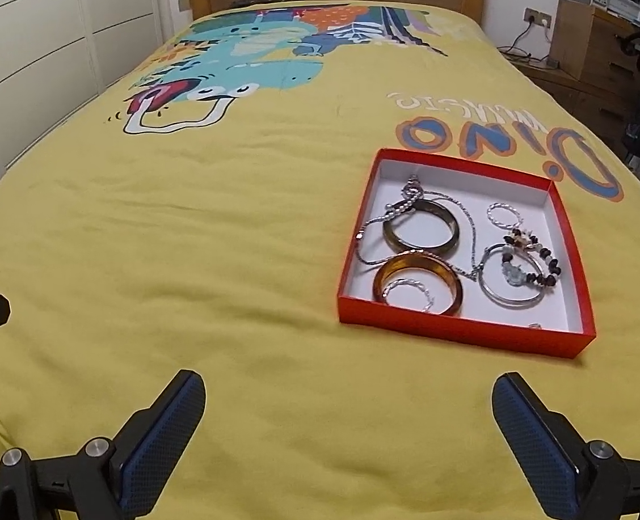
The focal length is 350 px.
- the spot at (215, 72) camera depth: 77 cm.
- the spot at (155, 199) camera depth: 40 cm.
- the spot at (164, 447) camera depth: 8 cm.
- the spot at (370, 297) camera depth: 28 cm.
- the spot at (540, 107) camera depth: 59 cm.
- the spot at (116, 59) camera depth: 133 cm.
